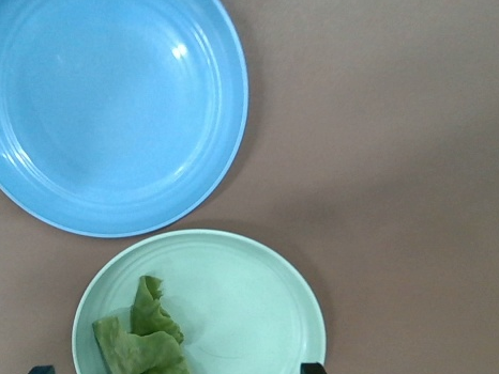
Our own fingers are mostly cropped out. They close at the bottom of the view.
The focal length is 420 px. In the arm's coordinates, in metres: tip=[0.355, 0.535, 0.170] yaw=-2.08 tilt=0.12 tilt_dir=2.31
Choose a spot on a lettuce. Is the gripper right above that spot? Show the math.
Lettuce: at (142, 372)
Where the gripper would land: (199, 249)
Gap right in the picture ≈ -0.045 m
Gap up in the picture ≈ -0.092 m
Picture right, in the arm's axes = (cos(yaw), sin(yaw)) = (cos(-2.08), sin(-2.08)) = (-0.487, -0.873)
Picture up, in the arm's axes = (-sin(yaw), cos(yaw)) = (0.873, -0.487)
Move = gap right × picture right + gap up × picture up = -0.045 × (-0.487, -0.873) + (-0.092) × (0.873, -0.487) = (-0.058, 0.084) m
New position = tip + move = (0.355, 0.535) + (-0.058, 0.084) = (0.297, 0.619) m
Length of the move = √((-0.058)² + 0.084²) = 0.102 m
Lined up (within 0.02 m)? 0.102 ≥ 0.02, so no
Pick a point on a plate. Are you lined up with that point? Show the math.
Plate: at (258, 326)
Where the gripper would land: (199, 249)
Gap right in the picture ≈ 0.047 m
Gap up in the picture ≈ -0.065 m
Picture right, in the arm's axes = (cos(yaw), sin(yaw)) = (cos(-2.08), sin(-2.08)) = (-0.487, -0.873)
Picture up, in the arm's axes = (-sin(yaw), cos(yaw)) = (0.873, -0.487)
Move = gap right × picture right + gap up × picture up = 0.047 × (-0.487, -0.873) + (-0.065) × (0.873, -0.487) = (-0.080, -0.009) m
New position = tip + move = (0.355, 0.535) + (-0.080, -0.009) = (0.275, 0.526) m
Length of the move = √((-0.080)² + (-0.009)²) = 0.081 m
Lined up (within 0.02 m)? 0.081 ≥ 0.02, so no
